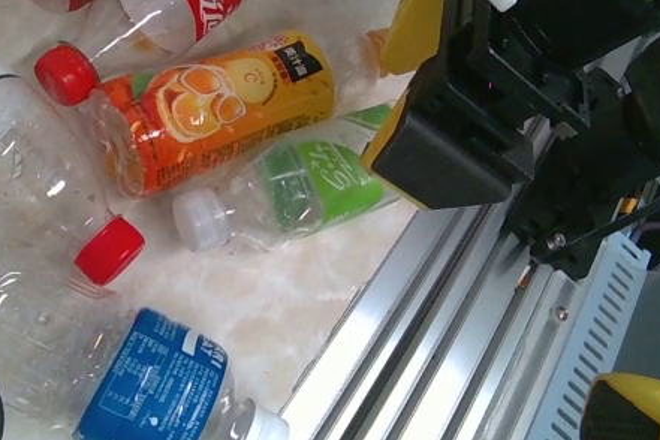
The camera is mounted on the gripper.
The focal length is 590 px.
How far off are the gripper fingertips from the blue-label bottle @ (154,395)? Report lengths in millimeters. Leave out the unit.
163
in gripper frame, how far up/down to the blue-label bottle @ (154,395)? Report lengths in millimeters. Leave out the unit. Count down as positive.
110
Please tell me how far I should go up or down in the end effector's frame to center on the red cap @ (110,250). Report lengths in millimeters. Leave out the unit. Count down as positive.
77
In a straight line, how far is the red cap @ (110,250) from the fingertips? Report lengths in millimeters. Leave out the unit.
200
